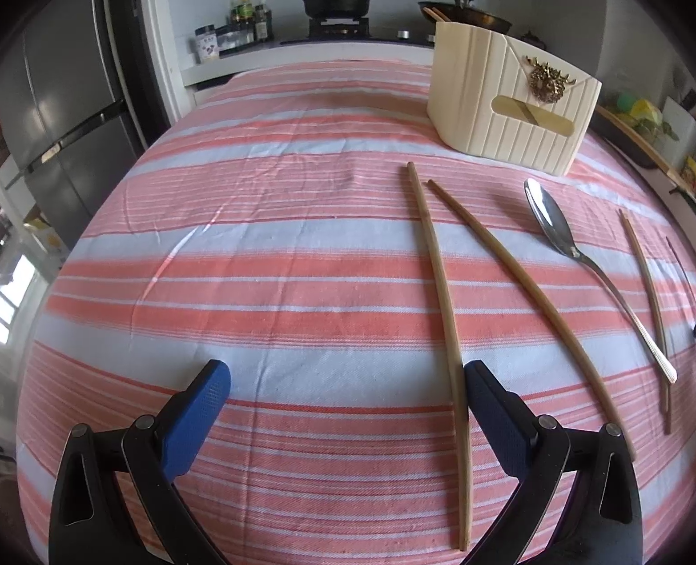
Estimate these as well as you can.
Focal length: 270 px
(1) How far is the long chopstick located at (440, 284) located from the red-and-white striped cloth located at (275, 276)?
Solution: 8.4 cm
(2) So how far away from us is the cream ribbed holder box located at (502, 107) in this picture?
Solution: 17.3 cm
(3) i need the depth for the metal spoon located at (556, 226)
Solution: 14.9 cm
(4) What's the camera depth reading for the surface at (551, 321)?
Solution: 11.9 cm
